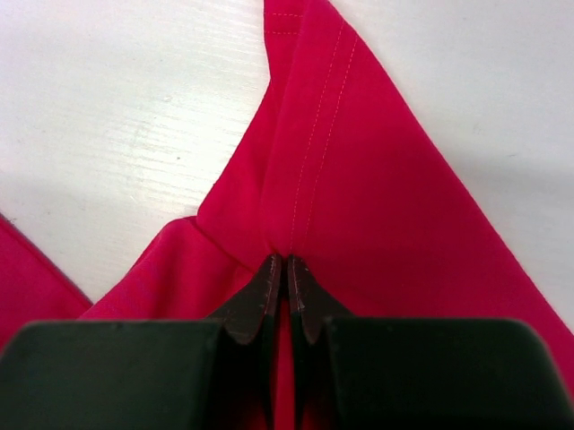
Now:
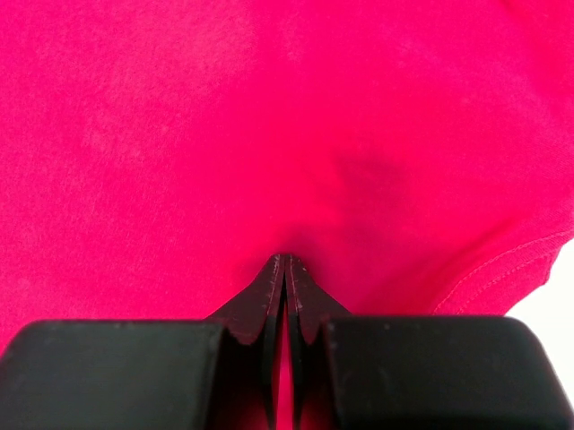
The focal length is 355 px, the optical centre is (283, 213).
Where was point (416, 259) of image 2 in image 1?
out of view
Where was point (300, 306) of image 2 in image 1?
on the gripper
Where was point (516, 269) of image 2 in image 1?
out of view
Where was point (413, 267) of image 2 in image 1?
out of view
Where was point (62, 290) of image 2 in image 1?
out of view
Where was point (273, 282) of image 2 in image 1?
on the gripper
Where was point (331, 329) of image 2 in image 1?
on the gripper
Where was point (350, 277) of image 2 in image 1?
out of view
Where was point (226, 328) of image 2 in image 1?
on the gripper
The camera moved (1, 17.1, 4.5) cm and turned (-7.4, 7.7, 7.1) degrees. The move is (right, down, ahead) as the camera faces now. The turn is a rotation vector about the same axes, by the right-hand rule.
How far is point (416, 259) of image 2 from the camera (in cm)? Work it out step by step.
In image 1: out of view, so can't triangulate
Depth ≈ 14.4 cm
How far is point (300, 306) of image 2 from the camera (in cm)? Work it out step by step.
In image 1: it moves with the camera, so can't triangulate
Depth ≈ 8.7 cm
